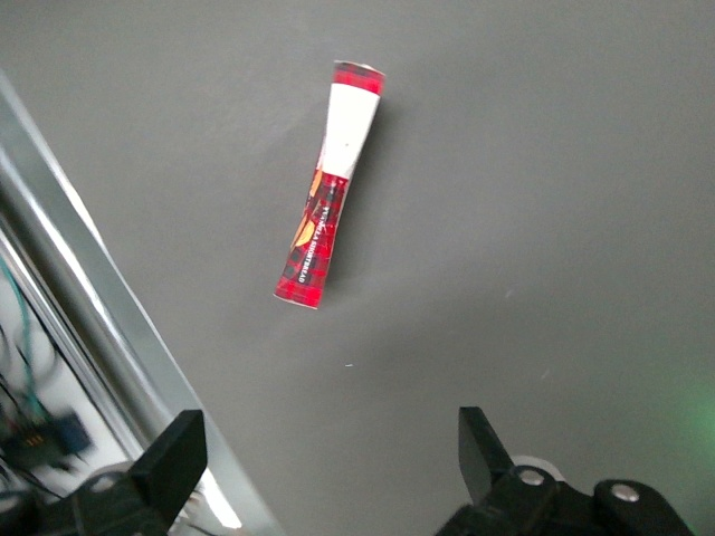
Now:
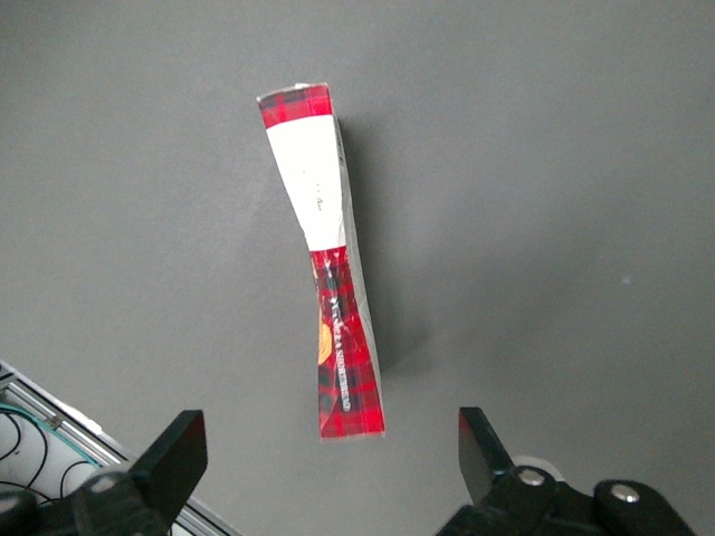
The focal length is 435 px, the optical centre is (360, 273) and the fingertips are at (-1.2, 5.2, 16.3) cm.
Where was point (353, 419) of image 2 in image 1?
[301, 290]
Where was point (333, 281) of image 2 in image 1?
[332, 197]
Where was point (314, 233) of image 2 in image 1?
[332, 162]
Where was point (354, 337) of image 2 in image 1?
[327, 238]
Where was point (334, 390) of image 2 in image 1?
[298, 266]
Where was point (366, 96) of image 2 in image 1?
[403, 90]
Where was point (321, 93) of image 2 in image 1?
[378, 78]
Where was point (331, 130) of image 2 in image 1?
[373, 104]
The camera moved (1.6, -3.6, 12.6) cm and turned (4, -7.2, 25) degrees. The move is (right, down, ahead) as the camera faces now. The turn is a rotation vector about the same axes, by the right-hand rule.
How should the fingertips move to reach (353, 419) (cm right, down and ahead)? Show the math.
Match in image 1: (301, 290)
Lens distortion: small
With the camera's turn undone = (301, 290) rotated by (-4, 7.2, -25) degrees = (373, 331)
Disparity in y = 331 - 419 = -88 px
Pixels from centre = 331 - 273 = 58 px
Depth = (focal length × move down - pixels from centre × move ahead) / disparity = (435 × (-3.6) - 58 × 12.6) / (-88) = (-1566 - 730.8) / (-88) = -2296.8 / (-88) = 26.1 cm
Right of the camera = (x - centre x) × depth / focal length = (353 - 360) × 26.1 / 435 = -0.4 cm
Down from the camera = (y - centre y) × depth / focal length = (419 - 273) × 26.1 / 435 = 8.8 cm
Offset = (right, down, depth) - fingertips = (-0.4, 8.8, 26.1) - (-1.2, 5.2, 16.3) = (0.8, 3.6, 9.8) cm
Is that point where the fingertips would close? no
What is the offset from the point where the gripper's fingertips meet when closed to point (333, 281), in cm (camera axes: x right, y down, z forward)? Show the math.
Match in image 1: (332, 197)
Lens distortion: small
With the camera's turn undone = (332, 197) rotated by (-4, 7.2, -25) degrees = (362, 234)
Disparity in y = 234 - 281 = -47 px
Pixels from centre = 234 - 273 = -39 px
Depth = (focal length × move down - pixels from centre × move ahead) / disparity = (435 × (-3.6) - (-39) × 12.6) / (-47) = (-1566 - (-491.4)) / (-47) = -1074.6 / (-47) = 22.9 cm
Right of the camera = (x - centre x) × depth / focal length = (333 - 360) × 22.9 / 435 = -1.4 cm
Down from the camera = (y - centre y) × depth / focal length = (281 - 273) × 22.9 / 435 = 0.4 cm
Offset = (right, down, depth) - fingertips = (-1.4, 0.4, 22.9) - (-1.2, 5.2, 16.3) = (-0.2, -4.8, 6.6) cm
Is that point where the fingertips would close? no
